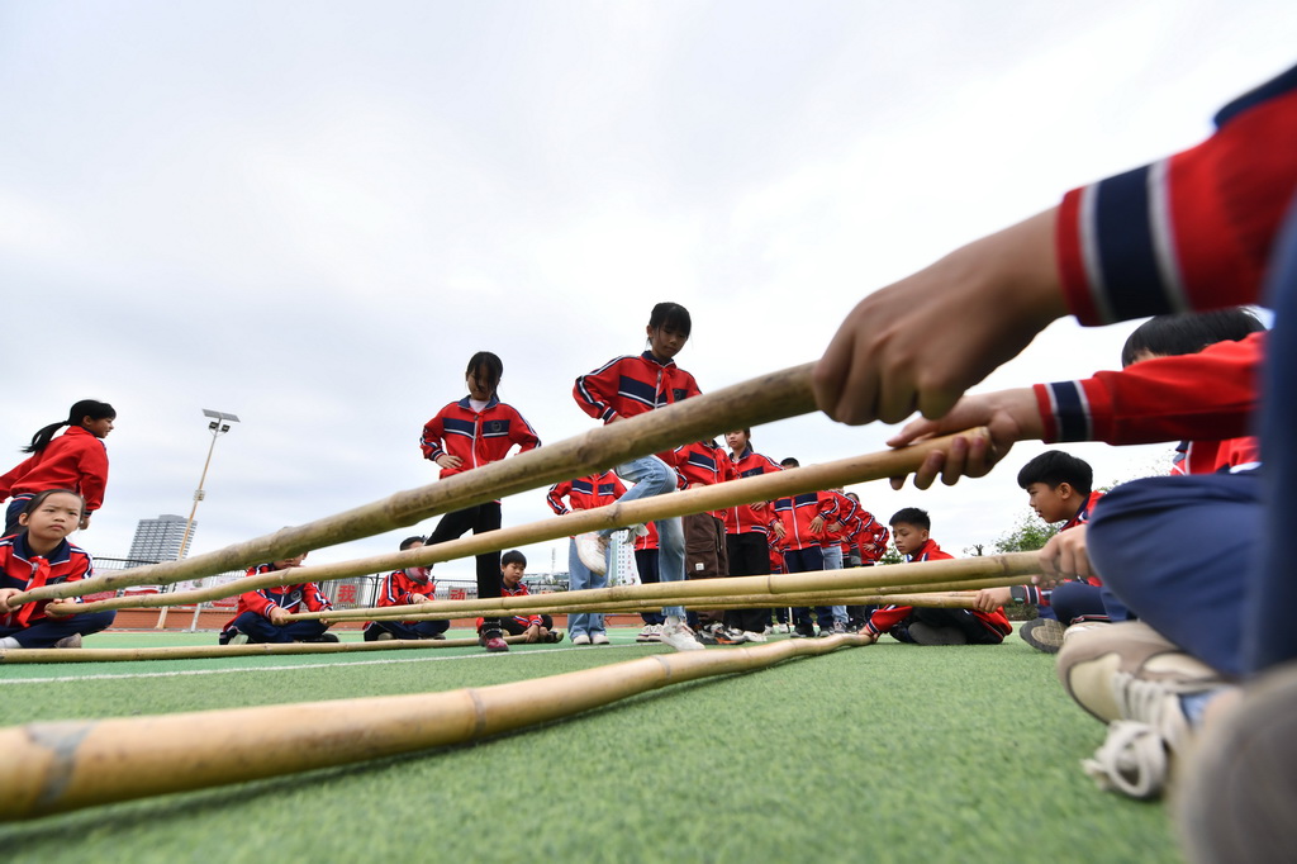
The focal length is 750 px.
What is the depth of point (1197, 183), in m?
0.626
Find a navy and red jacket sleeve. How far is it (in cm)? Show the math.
Position in the image: (1158, 398)
Edge pixels: (1041, 419), (1257, 383)
Span in the image = sqrt((1257 - 1041)**2 + (419 - 383)**2) = 219 px
Actual span ~ 31.2 cm
Depth = focal length * actual span / span in the image = 750 * 31.2 / 219 = 106.8 cm
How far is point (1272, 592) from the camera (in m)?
0.565
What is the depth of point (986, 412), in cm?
114.3
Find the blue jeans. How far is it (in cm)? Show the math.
Position in the image: (666, 528)
Edge pixels: (642, 456), (684, 616)
Span in the image = sqrt((684 - 642)**2 + (616 - 456)**2) = 165 px
Actual span ~ 61.8 cm
Depth = focal length * actual span / span in the image = 750 * 61.8 / 165 = 280.9 cm
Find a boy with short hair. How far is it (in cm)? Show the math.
Position in the image: (1068, 507)
Edge pixels: (1051, 653), (1060, 450)
Span in the image = sqrt((1060 - 1051)**2 + (653 - 450)**2) = 203 px
Actual span ~ 68.6 cm
Depth = focal length * actual span / span in the image = 750 * 68.6 / 203 = 253.4 cm
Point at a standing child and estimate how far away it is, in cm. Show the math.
Position in the image: (650, 471)
Edge pixels: (652, 308), (665, 642)
Span in the image = sqrt((665 - 652)**2 + (642 - 308)**2) = 334 px
Actual span ~ 134.3 cm
Depth = focal length * actual span / span in the image = 750 * 134.3 / 334 = 301.6 cm
